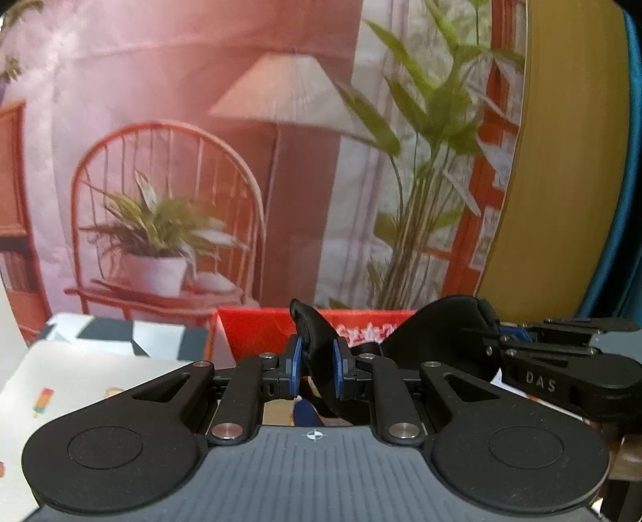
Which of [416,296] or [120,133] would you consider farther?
[416,296]

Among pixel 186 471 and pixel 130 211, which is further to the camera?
pixel 130 211

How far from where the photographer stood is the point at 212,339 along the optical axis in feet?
0.823

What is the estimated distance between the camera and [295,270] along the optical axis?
565 millimetres

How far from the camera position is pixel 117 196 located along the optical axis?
1.457ft

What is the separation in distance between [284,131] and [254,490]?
48.1cm

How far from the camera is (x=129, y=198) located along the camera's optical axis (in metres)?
0.450

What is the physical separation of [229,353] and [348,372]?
0.230 metres

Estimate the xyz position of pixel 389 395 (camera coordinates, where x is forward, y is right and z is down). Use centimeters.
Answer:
(7.4, 2.0, 3.4)

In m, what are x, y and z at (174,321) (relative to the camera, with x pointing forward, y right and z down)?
(0.573, -0.295, 0.109)

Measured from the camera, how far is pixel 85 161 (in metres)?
0.398

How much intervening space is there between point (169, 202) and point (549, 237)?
0.779 metres

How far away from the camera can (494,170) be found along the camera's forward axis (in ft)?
1.679

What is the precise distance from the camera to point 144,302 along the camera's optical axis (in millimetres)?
546

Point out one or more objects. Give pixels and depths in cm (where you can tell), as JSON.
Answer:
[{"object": "printed backdrop", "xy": [241, 153], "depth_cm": 45.2}, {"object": "red box", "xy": [257, 329], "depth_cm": 30.4}, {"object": "black soft eye mask", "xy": [437, 333]}, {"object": "patterned cloth", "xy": [120, 337], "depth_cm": 38.8}]

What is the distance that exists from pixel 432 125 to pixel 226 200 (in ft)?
1.266

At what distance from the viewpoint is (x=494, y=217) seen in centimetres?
56.1

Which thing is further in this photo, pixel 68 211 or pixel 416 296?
pixel 416 296
